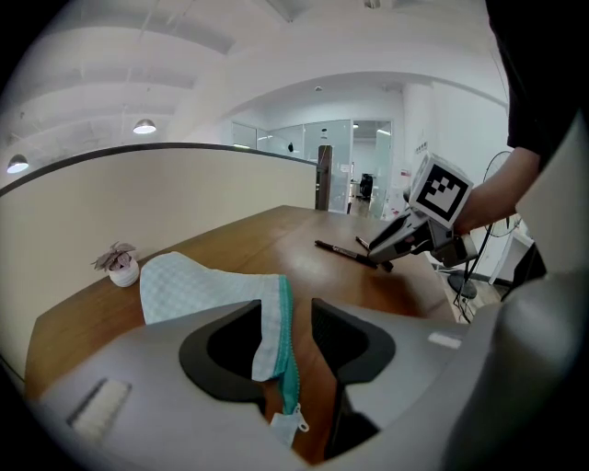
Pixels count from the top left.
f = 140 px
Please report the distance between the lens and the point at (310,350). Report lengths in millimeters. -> 118 millimeters.
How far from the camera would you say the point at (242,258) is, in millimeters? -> That's 275 millimeters.
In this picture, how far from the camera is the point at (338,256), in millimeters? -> Looks like 285 millimeters.
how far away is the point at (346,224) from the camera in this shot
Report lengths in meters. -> 0.478 meters, roughly.
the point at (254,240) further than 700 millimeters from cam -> No
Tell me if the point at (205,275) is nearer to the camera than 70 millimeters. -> No
